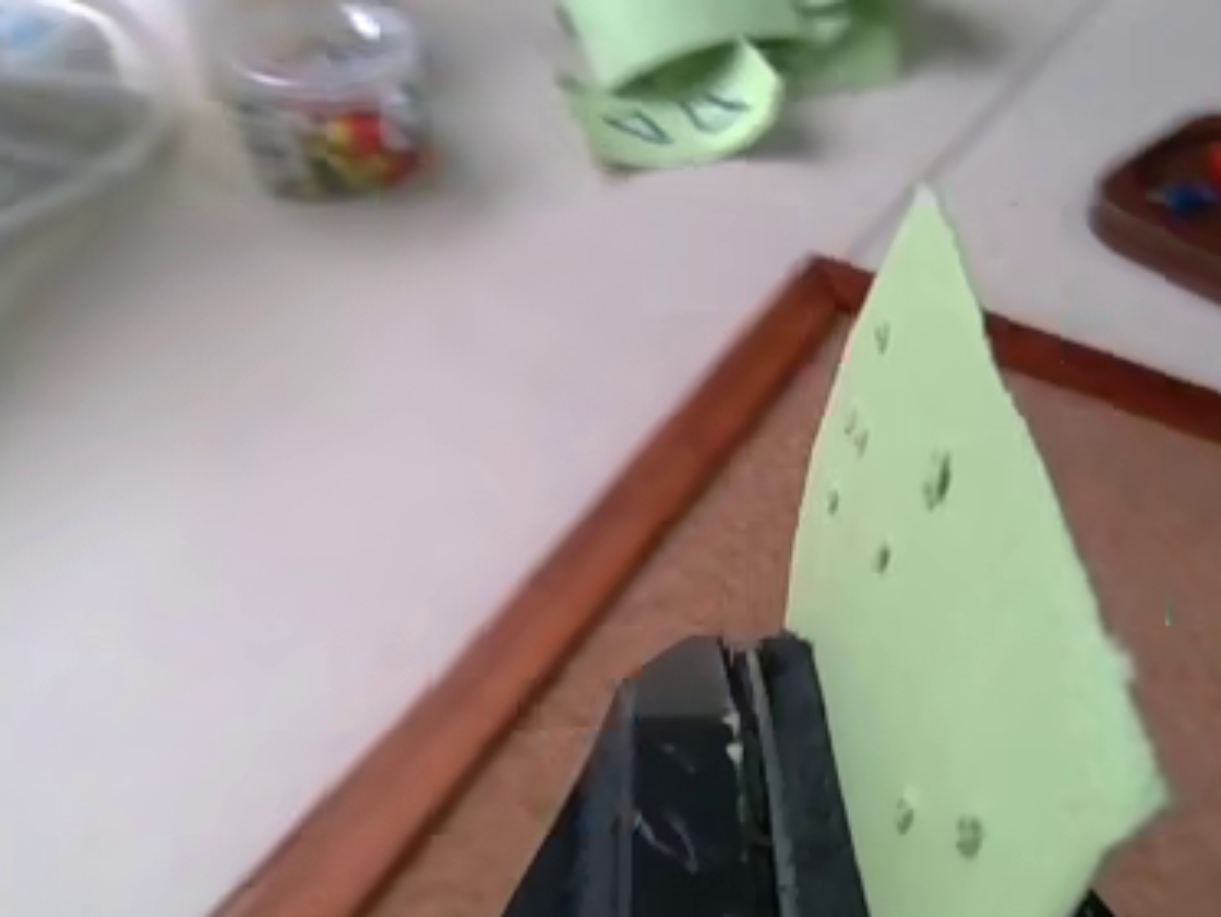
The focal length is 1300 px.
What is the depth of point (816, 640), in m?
0.08
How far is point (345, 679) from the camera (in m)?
0.26
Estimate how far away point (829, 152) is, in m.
0.41
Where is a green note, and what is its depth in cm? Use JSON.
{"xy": [711, 106], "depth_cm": 41.5}
